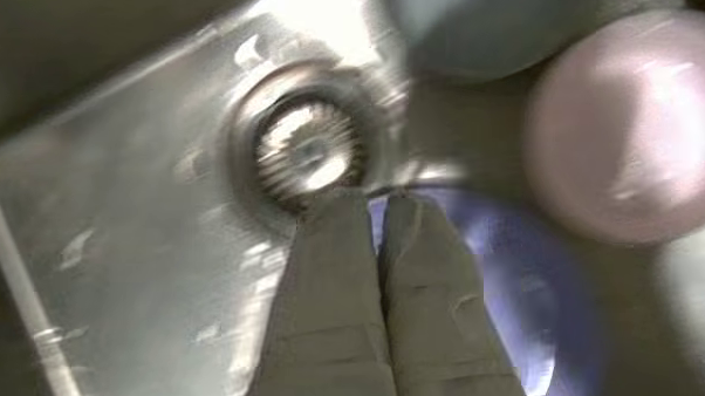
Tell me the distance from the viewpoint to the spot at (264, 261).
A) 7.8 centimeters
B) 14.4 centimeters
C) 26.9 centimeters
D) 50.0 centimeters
D

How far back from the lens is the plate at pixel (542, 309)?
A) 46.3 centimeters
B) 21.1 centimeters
A

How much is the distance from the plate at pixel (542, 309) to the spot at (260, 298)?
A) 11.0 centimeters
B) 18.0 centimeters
B

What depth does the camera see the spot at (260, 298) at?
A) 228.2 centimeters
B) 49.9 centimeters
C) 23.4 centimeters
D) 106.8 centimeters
B

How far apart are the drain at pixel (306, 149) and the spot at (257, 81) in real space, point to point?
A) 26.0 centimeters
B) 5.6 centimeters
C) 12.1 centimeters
B

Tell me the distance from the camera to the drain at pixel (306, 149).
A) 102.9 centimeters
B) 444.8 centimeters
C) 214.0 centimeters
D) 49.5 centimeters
D

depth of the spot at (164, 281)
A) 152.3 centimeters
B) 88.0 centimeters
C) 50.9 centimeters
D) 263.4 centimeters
C

